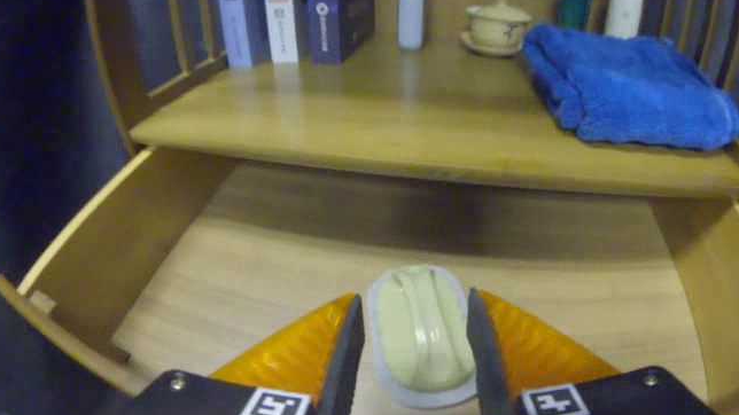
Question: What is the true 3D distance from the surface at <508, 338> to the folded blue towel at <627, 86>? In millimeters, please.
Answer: roughly 230 millimeters

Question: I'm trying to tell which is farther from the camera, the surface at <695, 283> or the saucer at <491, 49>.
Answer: the saucer at <491, 49>

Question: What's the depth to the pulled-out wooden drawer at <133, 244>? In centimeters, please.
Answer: roughly 29.2 centimeters

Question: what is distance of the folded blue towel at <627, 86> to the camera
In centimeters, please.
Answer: roughly 21.2 centimeters

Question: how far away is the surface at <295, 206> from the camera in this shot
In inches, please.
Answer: roughly 15.3 inches

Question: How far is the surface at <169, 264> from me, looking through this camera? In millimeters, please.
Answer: roughly 338 millimeters

